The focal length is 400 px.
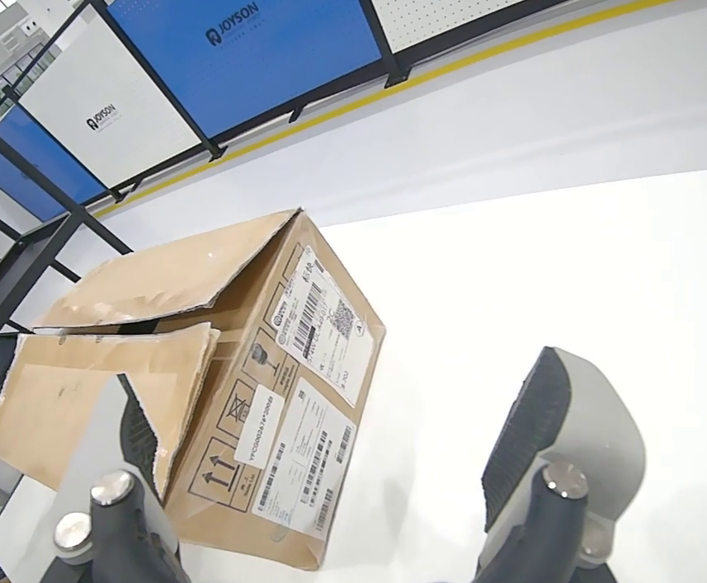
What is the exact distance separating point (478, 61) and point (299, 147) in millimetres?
1048

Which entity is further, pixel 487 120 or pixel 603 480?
pixel 487 120

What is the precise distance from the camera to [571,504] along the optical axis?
0.068m

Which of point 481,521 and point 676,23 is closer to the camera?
point 481,521

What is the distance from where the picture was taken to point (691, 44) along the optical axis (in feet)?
4.472

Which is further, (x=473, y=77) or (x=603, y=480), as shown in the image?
(x=473, y=77)

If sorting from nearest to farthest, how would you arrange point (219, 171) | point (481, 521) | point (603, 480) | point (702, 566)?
1. point (603, 480)
2. point (702, 566)
3. point (481, 521)
4. point (219, 171)

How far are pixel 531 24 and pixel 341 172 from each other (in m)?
1.125

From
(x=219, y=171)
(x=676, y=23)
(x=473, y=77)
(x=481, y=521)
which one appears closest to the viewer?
(x=481, y=521)

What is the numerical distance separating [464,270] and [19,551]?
67.0cm

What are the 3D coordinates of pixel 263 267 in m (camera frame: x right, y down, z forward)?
(-0.064, -0.014, 0.280)

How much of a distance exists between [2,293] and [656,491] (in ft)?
3.402

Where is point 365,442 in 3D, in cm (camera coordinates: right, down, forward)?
(0.9, 13.8, 34.6)

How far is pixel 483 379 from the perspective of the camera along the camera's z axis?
1.083 feet

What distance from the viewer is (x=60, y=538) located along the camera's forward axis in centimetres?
7.0

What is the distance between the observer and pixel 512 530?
6.8 centimetres

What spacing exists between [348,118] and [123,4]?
4.574 ft

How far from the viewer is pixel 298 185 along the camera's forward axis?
2139 millimetres

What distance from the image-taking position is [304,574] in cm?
29.7

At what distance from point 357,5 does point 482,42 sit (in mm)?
643

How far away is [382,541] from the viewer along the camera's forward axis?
0.942 ft

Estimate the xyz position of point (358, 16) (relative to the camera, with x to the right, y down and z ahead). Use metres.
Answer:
(0.018, -1.377, 2.093)

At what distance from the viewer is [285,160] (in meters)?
2.397
